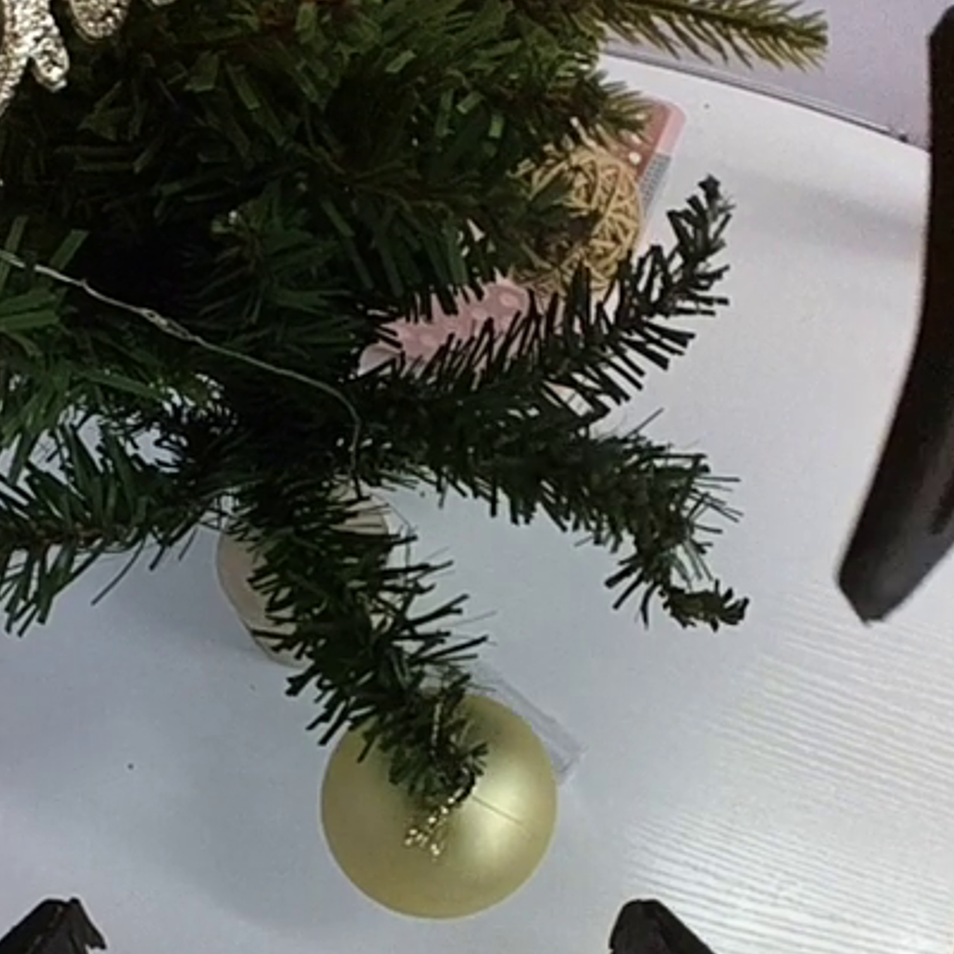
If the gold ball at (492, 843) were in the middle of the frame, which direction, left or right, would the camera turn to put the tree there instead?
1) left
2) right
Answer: 1) left
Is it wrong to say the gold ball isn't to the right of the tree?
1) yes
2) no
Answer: 1) yes
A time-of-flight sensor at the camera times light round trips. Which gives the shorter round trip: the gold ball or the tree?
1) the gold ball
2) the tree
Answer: 2) the tree
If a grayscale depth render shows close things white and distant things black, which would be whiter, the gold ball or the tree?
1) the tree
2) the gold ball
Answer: 1) the tree
